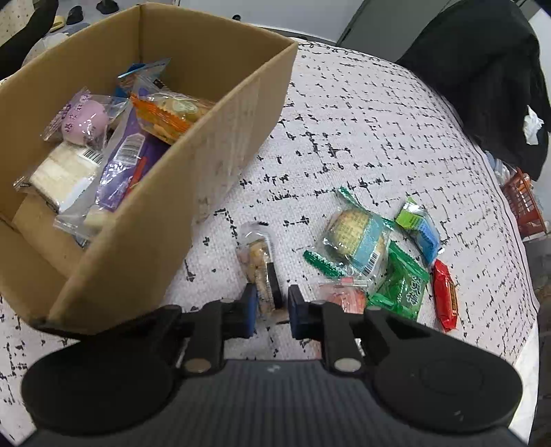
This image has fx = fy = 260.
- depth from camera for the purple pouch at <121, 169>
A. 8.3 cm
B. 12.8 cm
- B
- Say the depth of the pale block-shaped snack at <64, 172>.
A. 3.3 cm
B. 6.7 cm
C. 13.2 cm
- C
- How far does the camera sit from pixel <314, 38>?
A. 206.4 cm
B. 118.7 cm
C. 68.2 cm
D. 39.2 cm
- B
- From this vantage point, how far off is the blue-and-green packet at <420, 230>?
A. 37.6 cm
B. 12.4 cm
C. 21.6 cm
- C
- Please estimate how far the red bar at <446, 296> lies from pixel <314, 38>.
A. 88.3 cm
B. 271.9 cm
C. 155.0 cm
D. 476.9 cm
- C
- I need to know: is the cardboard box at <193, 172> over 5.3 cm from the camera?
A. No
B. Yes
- B
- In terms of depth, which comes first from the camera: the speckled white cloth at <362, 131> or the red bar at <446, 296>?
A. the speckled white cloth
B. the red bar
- B
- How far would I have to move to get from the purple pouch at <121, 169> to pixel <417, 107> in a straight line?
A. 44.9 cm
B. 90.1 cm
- A
